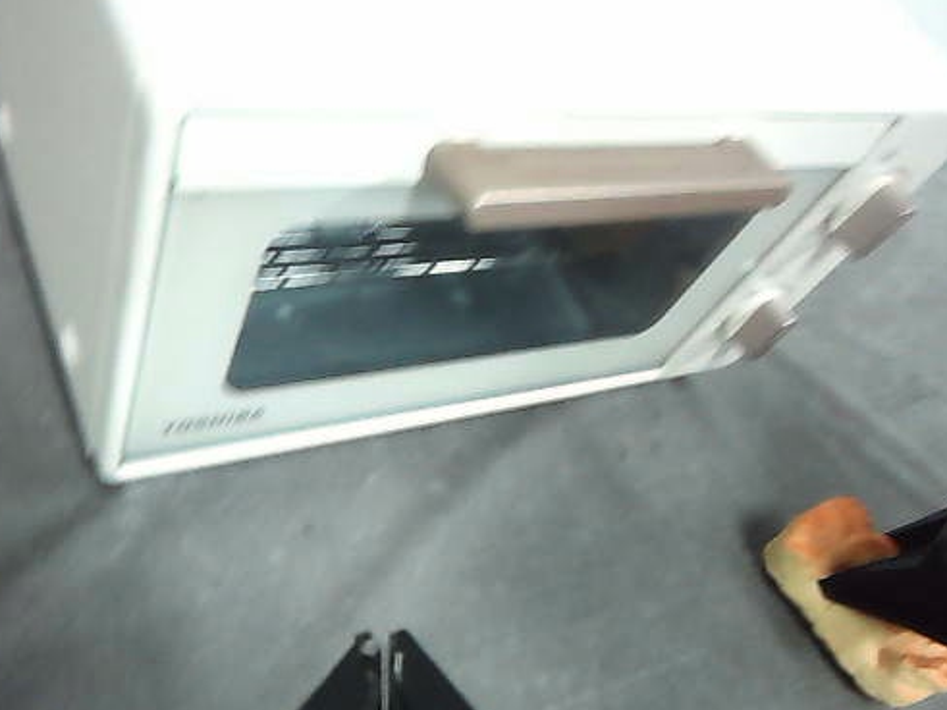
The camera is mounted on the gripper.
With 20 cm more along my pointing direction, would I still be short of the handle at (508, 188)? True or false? False.
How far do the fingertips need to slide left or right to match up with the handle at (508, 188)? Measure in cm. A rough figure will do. Estimate: 3 cm right.
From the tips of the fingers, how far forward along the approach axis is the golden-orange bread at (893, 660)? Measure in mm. Around 242 mm to go.
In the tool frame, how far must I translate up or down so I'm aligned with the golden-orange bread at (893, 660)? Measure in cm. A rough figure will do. Move the gripper 16 cm down.
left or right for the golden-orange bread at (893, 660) That's right.
